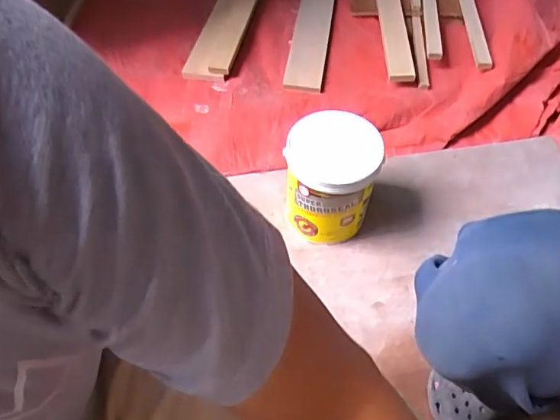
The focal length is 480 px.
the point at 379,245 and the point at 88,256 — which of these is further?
the point at 379,245

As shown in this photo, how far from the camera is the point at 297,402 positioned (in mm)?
273

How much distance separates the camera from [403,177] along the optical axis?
3.531 feet

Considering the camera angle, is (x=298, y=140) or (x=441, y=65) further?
(x=441, y=65)

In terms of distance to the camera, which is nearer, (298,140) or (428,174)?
(298,140)

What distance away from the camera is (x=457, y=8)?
134.8 cm

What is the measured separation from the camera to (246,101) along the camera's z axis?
1.186 meters

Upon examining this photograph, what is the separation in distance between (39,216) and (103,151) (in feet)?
0.096

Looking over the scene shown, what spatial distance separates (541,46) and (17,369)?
1453 mm

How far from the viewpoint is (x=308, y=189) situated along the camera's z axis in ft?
2.736

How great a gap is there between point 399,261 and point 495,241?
1.358 ft

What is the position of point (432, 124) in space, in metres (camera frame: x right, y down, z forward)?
(0.370, -0.208, 1.152)

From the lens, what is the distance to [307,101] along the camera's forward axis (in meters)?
1.180

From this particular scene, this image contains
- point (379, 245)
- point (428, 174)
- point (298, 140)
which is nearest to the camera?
point (298, 140)

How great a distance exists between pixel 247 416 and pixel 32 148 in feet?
0.676

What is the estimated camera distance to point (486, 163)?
110.0 centimetres

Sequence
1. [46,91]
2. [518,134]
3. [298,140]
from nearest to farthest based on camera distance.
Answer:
[46,91] < [298,140] < [518,134]

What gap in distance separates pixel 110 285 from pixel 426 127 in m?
1.079

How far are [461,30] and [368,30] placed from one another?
0.843 feet

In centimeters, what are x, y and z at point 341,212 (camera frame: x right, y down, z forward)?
(11.3, 0.5, 87.2)

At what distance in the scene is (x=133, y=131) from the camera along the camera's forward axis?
0.544ft

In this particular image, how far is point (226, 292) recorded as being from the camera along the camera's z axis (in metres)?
0.199

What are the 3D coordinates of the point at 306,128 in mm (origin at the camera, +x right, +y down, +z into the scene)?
(48, -147, 859)
